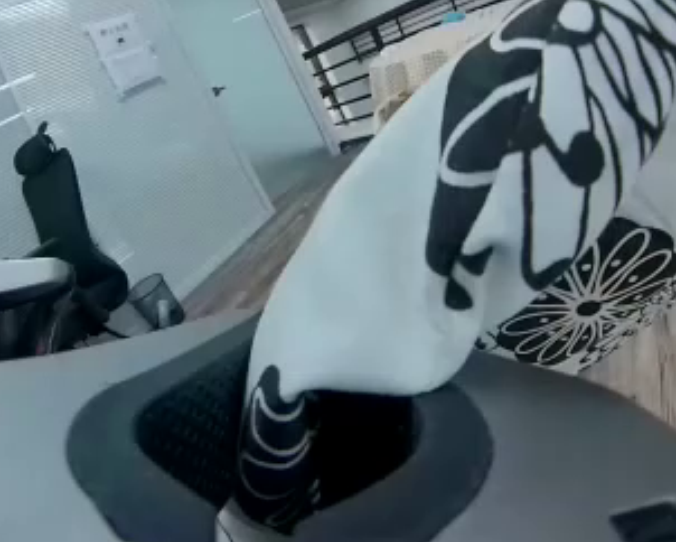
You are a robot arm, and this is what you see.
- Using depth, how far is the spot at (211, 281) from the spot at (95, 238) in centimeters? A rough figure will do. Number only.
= 75
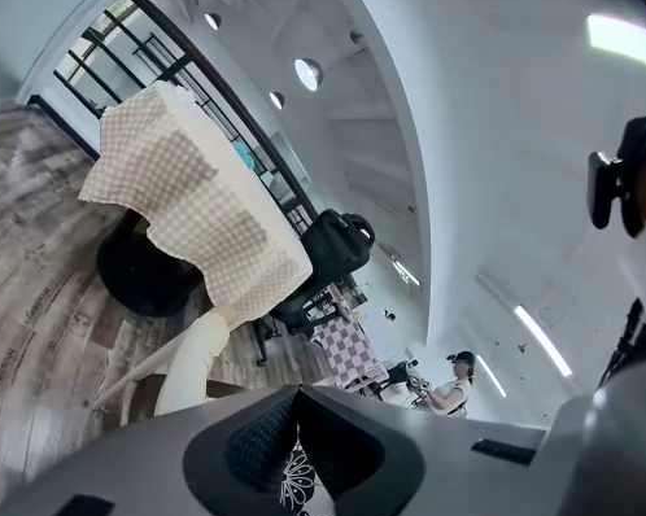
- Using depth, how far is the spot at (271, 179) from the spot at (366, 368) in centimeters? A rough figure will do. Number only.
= 600
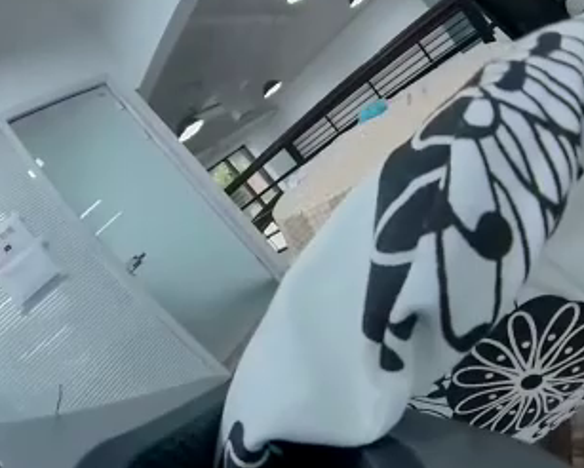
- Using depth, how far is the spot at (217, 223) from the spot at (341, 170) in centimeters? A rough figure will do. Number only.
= 172
